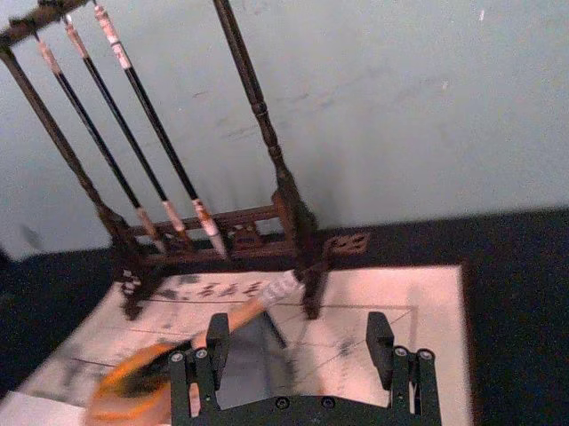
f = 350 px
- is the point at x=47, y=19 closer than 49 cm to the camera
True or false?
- true
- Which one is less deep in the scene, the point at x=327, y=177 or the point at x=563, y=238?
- The point at x=563, y=238 is in front.
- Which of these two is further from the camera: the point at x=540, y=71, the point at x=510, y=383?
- Looks like the point at x=540, y=71.
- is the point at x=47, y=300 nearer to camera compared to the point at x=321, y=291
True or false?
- false
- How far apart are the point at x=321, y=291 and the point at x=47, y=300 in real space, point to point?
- roughly 51.1 cm
